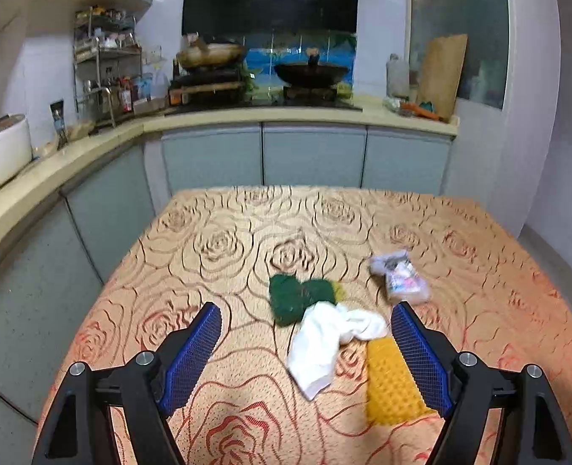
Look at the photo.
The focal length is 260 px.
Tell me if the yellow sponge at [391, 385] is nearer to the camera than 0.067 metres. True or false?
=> false
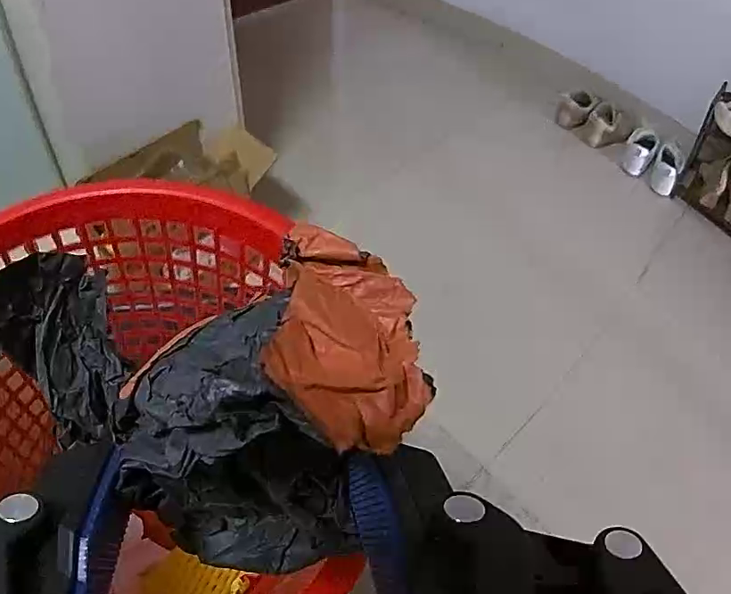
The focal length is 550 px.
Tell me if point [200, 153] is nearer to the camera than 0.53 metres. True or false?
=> false
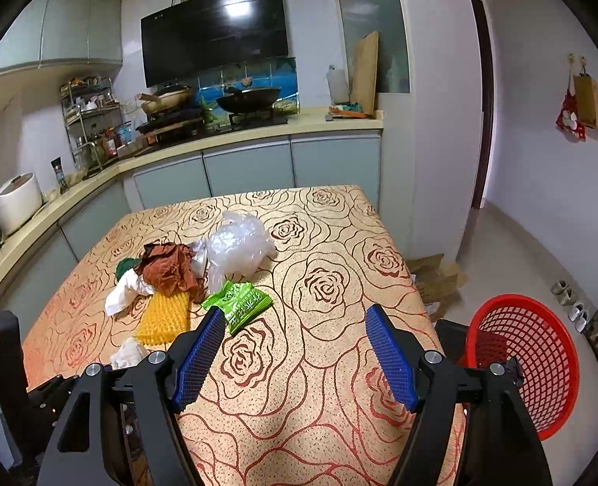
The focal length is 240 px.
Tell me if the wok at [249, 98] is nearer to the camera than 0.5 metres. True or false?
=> false
